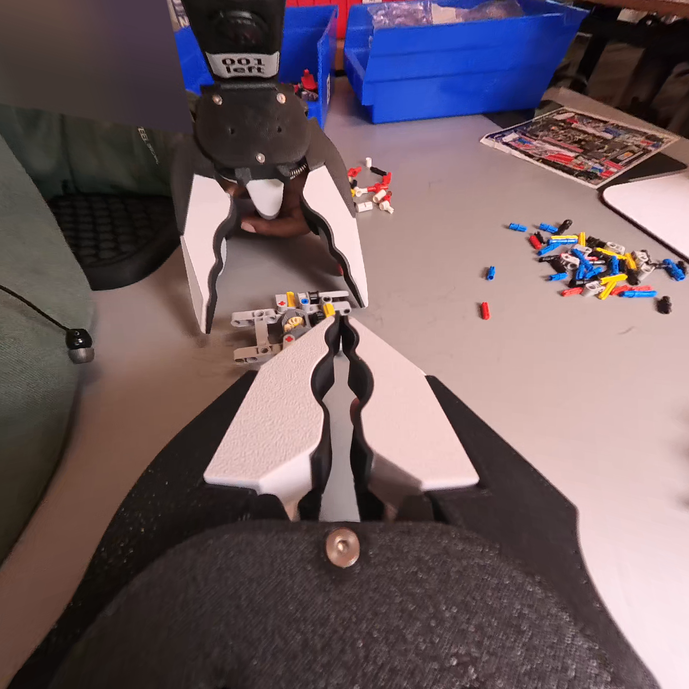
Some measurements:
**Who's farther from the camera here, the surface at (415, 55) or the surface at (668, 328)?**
The surface at (415, 55)

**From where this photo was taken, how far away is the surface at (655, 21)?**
122.2 cm

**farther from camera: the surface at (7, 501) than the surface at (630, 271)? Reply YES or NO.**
NO

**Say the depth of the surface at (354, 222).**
20.7 cm

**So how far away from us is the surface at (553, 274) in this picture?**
24.0 cm

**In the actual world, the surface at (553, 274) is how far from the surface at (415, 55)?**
36.0 cm

